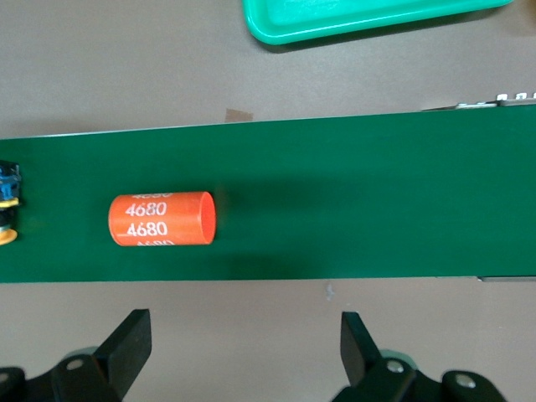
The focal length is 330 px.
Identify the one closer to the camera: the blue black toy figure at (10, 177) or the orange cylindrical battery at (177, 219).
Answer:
the orange cylindrical battery
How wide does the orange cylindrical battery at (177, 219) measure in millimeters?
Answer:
roughly 42 millimetres
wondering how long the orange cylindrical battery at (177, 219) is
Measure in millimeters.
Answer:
roughly 86 millimetres
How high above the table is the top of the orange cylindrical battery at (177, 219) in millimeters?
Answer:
roughly 118 millimetres
